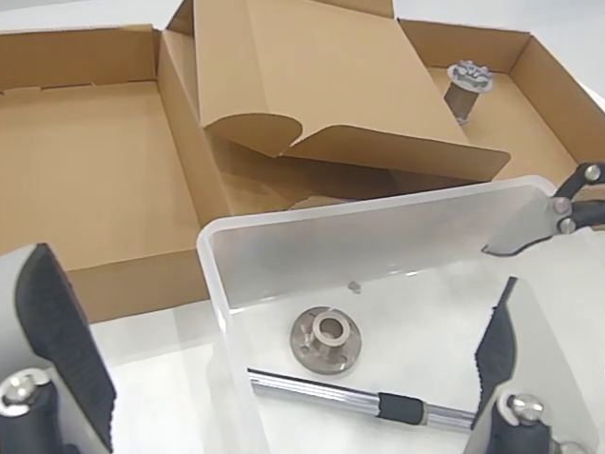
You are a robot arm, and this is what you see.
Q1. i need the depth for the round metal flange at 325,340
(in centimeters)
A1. ~35.1 centimeters

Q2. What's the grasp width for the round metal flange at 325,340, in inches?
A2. ~2.2 inches

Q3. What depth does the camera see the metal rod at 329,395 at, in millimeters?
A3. ~336 millimeters

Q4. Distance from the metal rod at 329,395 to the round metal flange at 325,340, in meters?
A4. ~0.041 meters

